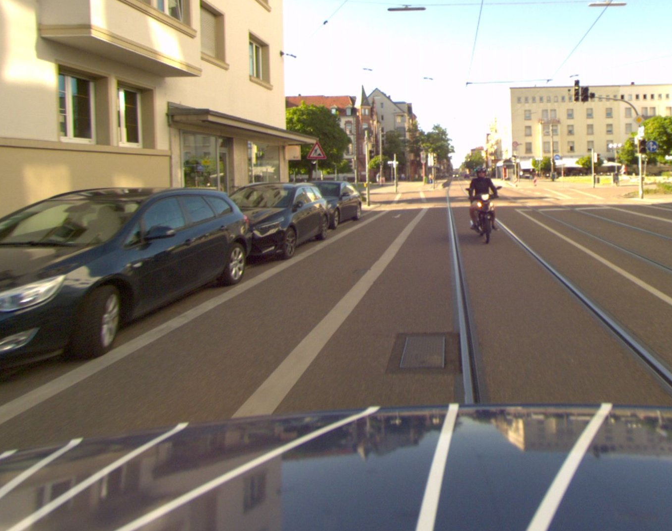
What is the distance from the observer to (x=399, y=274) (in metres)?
7.76

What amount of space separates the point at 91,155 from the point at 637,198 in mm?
22466

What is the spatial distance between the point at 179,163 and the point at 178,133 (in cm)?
81

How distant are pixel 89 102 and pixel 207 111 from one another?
9.57 ft

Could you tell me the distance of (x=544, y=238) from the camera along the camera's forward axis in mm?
10129

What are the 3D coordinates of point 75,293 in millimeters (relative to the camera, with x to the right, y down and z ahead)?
(-2119, 171, 4755)

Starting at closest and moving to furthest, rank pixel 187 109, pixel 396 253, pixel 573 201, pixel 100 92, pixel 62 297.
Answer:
pixel 62 297, pixel 396 253, pixel 100 92, pixel 187 109, pixel 573 201

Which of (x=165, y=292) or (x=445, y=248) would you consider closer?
(x=165, y=292)

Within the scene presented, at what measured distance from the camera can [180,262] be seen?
20.1 feet

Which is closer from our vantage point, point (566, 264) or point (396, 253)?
point (566, 264)

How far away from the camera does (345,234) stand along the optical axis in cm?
1362

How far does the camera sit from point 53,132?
995 cm

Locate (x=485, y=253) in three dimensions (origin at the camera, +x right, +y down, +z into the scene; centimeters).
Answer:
(313, -19, 905)

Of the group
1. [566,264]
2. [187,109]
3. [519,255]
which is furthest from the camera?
[187,109]

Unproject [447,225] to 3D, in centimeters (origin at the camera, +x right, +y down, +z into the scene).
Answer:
(361, -121, 1403)

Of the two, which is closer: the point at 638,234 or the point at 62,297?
the point at 62,297

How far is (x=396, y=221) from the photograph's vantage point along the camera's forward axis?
16248 mm

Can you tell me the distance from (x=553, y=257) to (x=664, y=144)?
2125 cm

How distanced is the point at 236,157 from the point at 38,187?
7396mm

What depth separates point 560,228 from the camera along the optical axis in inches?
464

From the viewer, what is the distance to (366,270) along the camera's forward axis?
8.31 meters

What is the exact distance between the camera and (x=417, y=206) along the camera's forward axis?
74.6ft

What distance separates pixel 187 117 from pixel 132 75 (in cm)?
152
